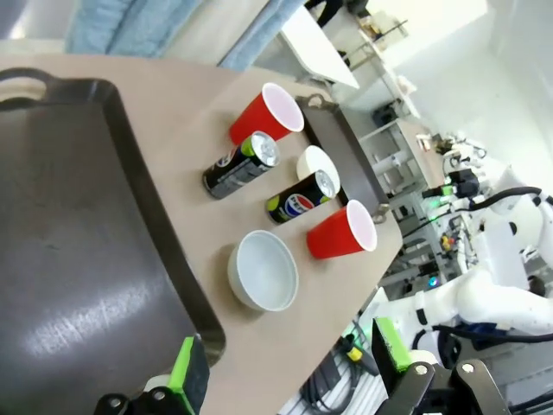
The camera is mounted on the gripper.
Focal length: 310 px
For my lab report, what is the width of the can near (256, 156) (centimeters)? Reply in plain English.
It measures about 4.7 centimetres.
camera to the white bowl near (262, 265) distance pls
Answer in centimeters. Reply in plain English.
45.5 centimetres from the camera.
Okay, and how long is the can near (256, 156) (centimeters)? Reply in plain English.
11.9 centimetres, roughly.
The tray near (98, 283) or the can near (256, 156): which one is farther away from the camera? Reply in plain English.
It's the can.
